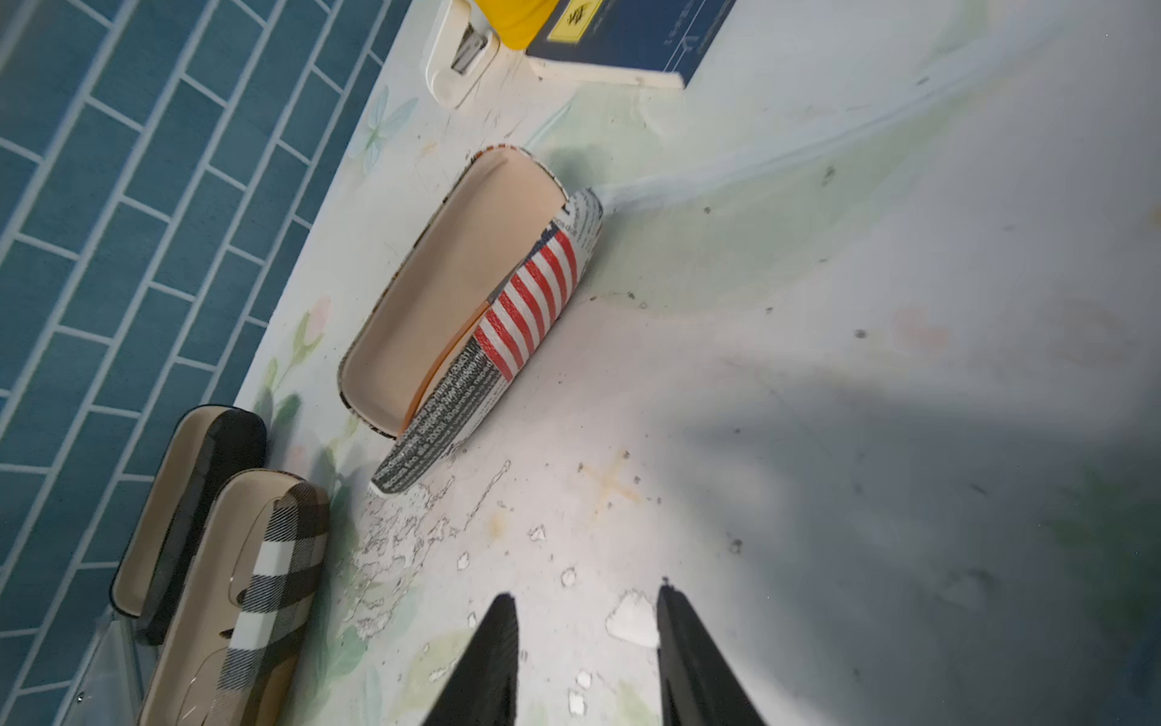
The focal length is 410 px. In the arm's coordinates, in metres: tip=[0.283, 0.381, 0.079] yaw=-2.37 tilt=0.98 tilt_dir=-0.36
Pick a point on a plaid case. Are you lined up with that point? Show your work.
Plaid case: at (271, 566)
Spot straight below the gripper: (683, 586)
Gap right in the image ~ -0.211 m
Gap up in the image ~ 0.001 m
Image right, in the arm's axes = (cos(yaw), sin(yaw)) = (cos(-2.37), sin(-2.37)) = (-0.717, -0.697)
Image up, in the arm's axes = (-sin(yaw), cos(yaw)) = (0.697, -0.717)
Move = gap right * image right + gap up * image up = -0.211 * (-0.717, -0.697) + 0.001 * (0.697, -0.717) = (0.152, 0.146) m
Goal = tip + move = (0.283, 0.381) + (0.152, 0.146) = (0.435, 0.527) m
Length of the move = sqrt(0.152**2 + 0.146**2) = 0.211 m
Lined up (within 0.02 m)? 0.211 >= 0.02, so no
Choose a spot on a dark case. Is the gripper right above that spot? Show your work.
Dark case: at (207, 466)
Spot straight below the gripper: (683, 586)
Gap right in the image ~ -0.332 m
Gap up in the image ~ 0.060 m
Image right, in the arm's axes = (cos(yaw), sin(yaw)) = (cos(-2.37), sin(-2.37)) = (-0.717, -0.697)
Image up, in the arm's axes = (-sin(yaw), cos(yaw)) = (0.697, -0.717)
Move = gap right * image right + gap up * image up = -0.332 * (-0.717, -0.697) + 0.060 * (0.697, -0.717) = (0.280, 0.188) m
Goal = tip + move = (0.283, 0.381) + (0.280, 0.188) = (0.563, 0.569) m
Length of the move = sqrt(0.280**2 + 0.188**2) = 0.337 m
Lined up (within 0.02 m)? 0.337 >= 0.02, so no
